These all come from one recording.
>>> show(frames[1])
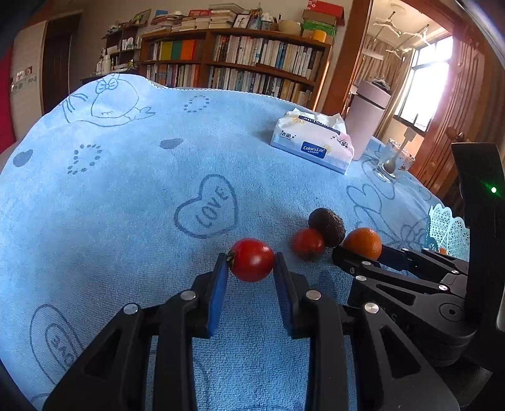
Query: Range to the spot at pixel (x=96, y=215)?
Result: 13.8 centimeters
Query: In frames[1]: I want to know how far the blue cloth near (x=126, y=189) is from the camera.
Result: 16.6 centimeters
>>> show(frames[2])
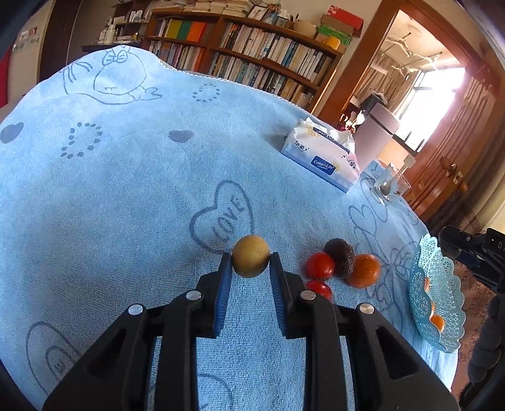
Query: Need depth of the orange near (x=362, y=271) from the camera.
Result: 15.6 centimeters
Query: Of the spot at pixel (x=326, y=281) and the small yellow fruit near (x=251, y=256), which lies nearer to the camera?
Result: the small yellow fruit near (x=251, y=256)
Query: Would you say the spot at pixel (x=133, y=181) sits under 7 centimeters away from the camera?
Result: no
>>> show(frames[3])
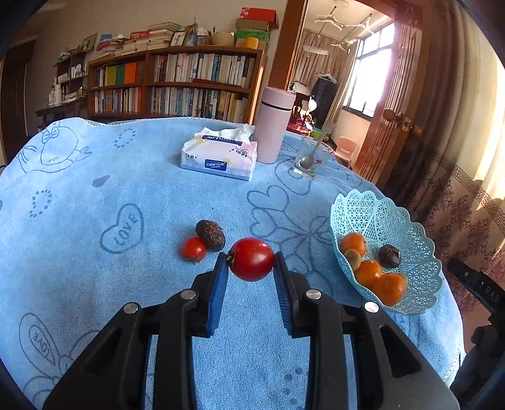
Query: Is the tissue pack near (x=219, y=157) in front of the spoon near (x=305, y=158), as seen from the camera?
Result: yes
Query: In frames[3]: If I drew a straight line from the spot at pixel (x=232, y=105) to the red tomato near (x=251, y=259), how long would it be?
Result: 120.4 centimeters
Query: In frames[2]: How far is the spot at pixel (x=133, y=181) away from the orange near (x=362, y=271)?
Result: 22.8 centimeters
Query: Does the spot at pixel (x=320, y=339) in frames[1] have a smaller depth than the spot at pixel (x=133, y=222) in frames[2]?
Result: yes
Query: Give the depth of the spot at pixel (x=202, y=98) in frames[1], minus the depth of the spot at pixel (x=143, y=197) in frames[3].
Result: 11.2 centimeters
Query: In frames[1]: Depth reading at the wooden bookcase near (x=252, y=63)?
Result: 100.4 centimeters
